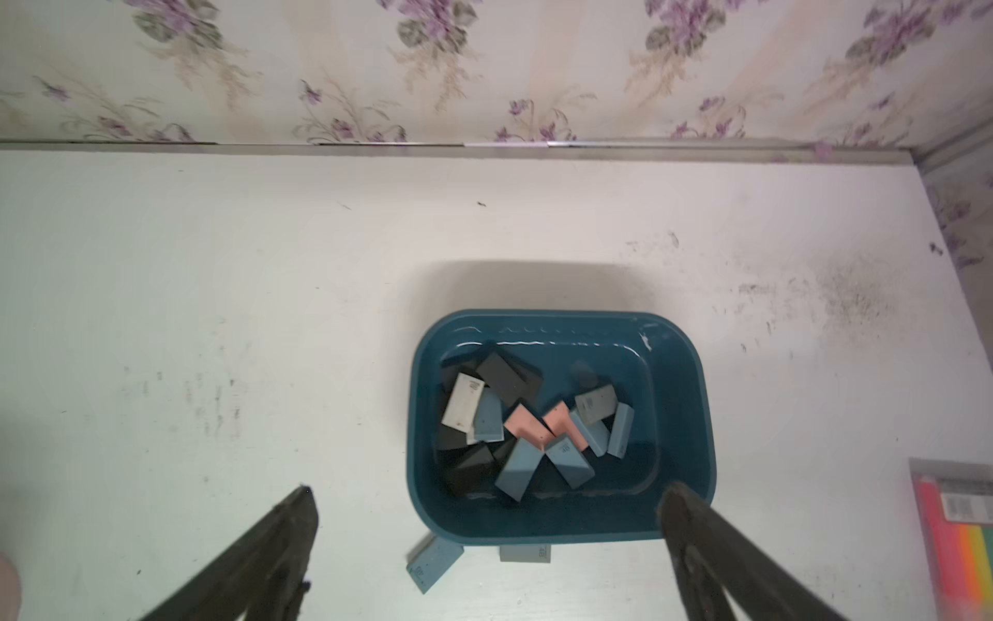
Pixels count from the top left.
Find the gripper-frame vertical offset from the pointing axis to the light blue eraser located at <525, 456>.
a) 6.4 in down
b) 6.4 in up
a) 6.4 in down
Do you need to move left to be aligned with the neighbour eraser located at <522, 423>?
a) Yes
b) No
b) No
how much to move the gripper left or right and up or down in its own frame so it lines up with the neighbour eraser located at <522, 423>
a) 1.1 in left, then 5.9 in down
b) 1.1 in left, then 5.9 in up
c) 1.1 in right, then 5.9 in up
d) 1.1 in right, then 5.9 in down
d) 1.1 in right, then 5.9 in down
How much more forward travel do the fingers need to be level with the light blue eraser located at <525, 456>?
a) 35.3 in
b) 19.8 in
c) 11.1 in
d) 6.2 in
d) 6.2 in
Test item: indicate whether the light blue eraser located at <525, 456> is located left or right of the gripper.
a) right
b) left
a) right
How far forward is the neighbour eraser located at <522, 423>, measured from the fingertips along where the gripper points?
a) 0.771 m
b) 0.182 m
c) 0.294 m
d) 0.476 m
b) 0.182 m
